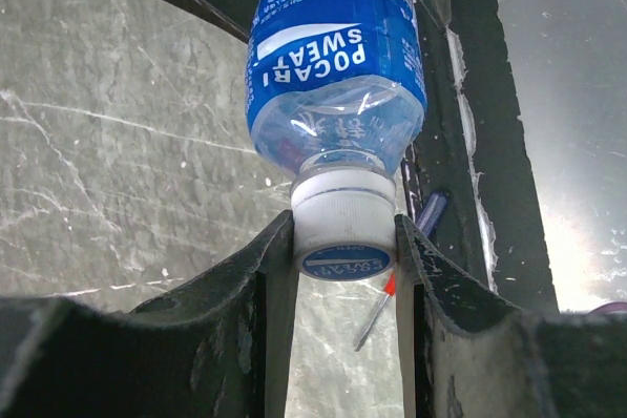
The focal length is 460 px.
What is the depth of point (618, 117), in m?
0.414
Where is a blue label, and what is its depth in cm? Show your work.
Location: (334, 23)
Edges: (249, 44), (415, 22)
Size in pixels = √((415 − 249)² + (44 − 22)²) = 167 px
True size ≈ 5.7 cm
Depth = focal length × true size ÷ size in pixels = 460 × 5.7 ÷ 167 = 15.7 cm
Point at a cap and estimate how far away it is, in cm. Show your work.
Location: (342, 197)
Edges: (294, 224), (394, 224)
Size in pixels = 394 − 294 = 100 px
True size ≈ 2.7 cm
Depth = focal length × true size ÷ size in pixels = 460 × 2.7 ÷ 100 = 12.4 cm
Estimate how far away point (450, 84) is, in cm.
43.9
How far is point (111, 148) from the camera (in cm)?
48.6
